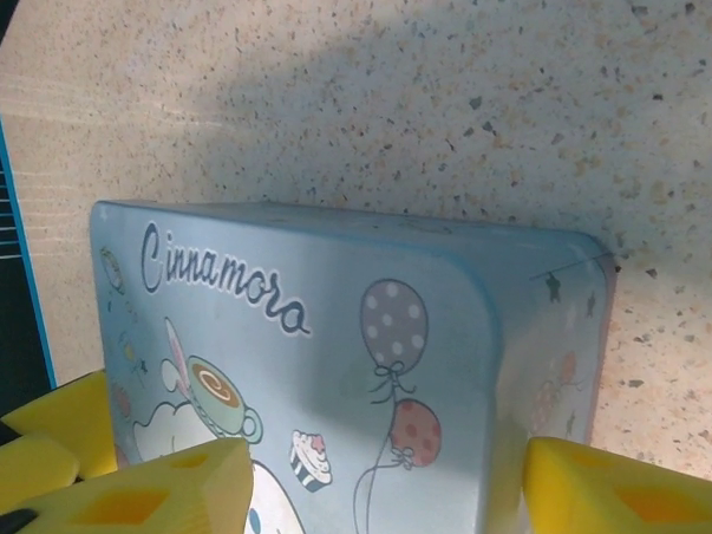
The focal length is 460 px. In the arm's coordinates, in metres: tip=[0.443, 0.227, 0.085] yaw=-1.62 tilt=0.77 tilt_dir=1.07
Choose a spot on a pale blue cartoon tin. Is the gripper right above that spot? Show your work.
Pale blue cartoon tin: pixel (386, 357)
Going straight down, the gripper lands at: (386, 460)
Offset right in the picture ≈ 0.004 m
Offset up in the picture ≈ 0.023 m
Picture right, in the arm's axes = (cos(yaw), sin(yaw)) = (cos(-1.62), sin(-1.62)) = (-0.049, -0.999)
Picture up, in the arm's axes = (-sin(yaw), cos(yaw)) = (0.999, -0.049)
Move = offset right * picture right + offset up * picture up = 0.004 * (-0.049, -0.999) + 0.023 * (0.999, -0.049) = (0.023, -0.005) m
Goal = tip + move = (0.443, 0.227) + (0.023, -0.005) = (0.466, 0.222) m
Distance to move = sqrt(0.023^2 + (-0.005)^2) = 0.024 m
Lined up (within 0.02 m)? 0.024 >= 0.02, so no
